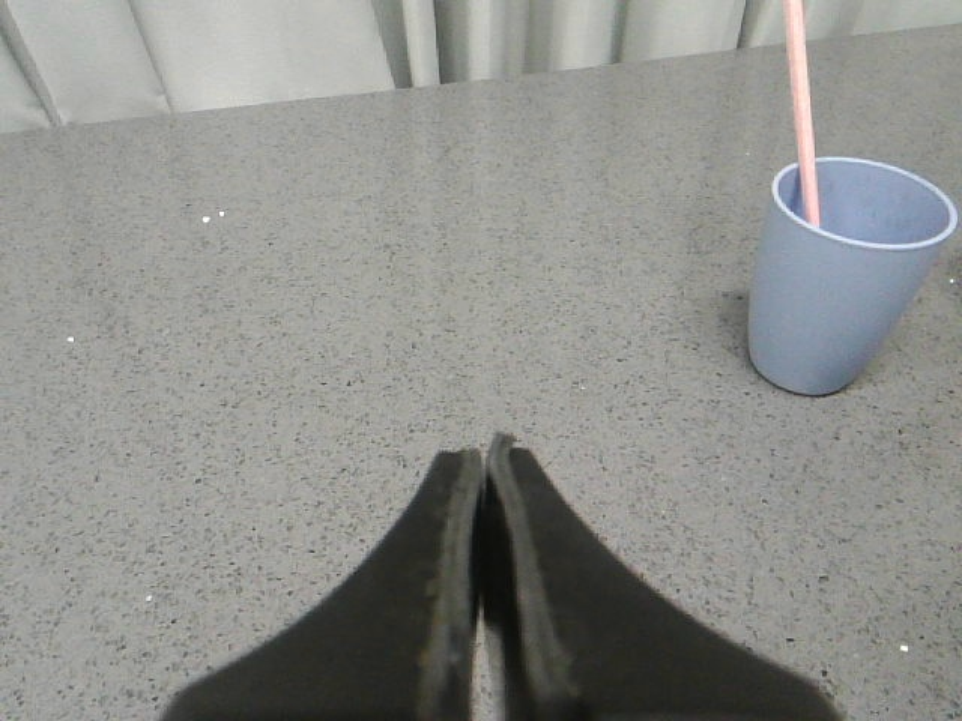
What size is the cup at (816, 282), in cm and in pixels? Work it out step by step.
Physical size: about 11.6 cm
Edges: (762, 372), (887, 166)
Size in pixels = sqrt((887 - 762)^2 + (372 - 166)^2) = 241 px
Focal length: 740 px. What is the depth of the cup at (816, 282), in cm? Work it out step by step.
Depth = focal length * physical size / size in pixels = 740 * 11.6 / 241 = 35.6 cm
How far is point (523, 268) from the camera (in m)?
0.473
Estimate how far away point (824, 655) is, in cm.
28.6
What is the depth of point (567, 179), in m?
0.556
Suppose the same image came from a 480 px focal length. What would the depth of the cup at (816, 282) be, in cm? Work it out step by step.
Depth = focal length * physical size / size in pixels = 480 * 11.6 / 241 = 23.1 cm
